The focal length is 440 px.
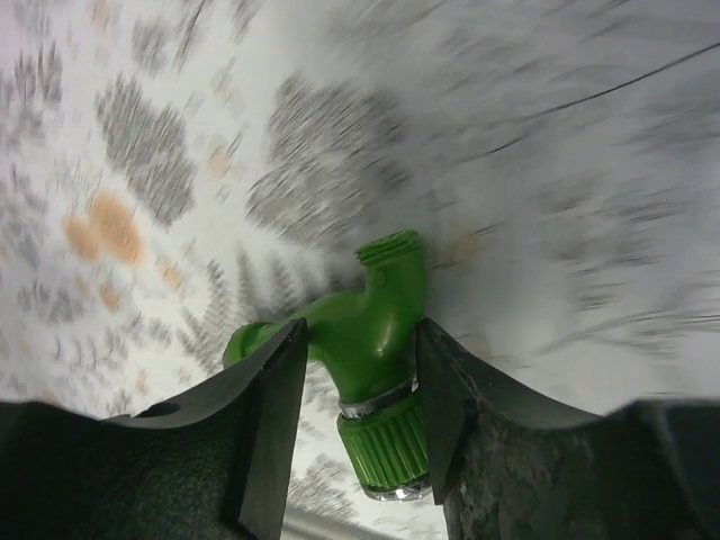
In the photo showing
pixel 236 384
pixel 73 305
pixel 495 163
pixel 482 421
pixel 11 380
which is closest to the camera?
pixel 482 421

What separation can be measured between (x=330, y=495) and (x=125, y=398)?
0.178 metres

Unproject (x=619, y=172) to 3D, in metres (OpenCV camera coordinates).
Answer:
(0.061, -0.024, 0.104)

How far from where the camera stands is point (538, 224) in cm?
11.9

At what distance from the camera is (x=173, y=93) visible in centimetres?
16.4

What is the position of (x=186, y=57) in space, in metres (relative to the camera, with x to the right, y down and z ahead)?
(-0.063, -0.077, 0.154)

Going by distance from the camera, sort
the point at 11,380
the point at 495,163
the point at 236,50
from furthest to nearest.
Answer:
the point at 11,380 > the point at 236,50 > the point at 495,163

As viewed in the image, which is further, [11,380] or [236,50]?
[11,380]

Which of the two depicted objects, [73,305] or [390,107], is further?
[73,305]

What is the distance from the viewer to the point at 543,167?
0.367 feet

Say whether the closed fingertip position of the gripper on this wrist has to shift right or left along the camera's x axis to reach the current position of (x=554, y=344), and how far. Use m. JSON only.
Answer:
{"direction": "right", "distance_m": 0.058}

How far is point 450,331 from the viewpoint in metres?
0.148

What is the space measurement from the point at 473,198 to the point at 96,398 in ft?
1.153

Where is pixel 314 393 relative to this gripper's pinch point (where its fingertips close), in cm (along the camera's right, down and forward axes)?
(-2.2, 3.5, 5.1)

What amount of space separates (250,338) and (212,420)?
4.43 inches

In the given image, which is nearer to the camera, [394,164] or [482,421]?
[482,421]

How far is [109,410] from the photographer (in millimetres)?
343

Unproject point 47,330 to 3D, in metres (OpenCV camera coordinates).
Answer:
(-0.244, 0.042, 0.336)

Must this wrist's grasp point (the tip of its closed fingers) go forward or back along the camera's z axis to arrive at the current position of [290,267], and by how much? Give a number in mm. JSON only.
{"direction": "forward", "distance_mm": 23}

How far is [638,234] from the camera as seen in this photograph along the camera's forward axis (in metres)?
0.108

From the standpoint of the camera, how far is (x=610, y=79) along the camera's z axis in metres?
0.097

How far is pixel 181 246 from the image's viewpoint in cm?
20.3

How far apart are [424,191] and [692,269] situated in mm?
71

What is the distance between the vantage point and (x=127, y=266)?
9.26 inches

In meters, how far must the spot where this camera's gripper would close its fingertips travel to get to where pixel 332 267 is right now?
0.027

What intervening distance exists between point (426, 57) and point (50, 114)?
19.4cm

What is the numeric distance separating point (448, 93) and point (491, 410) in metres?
0.083
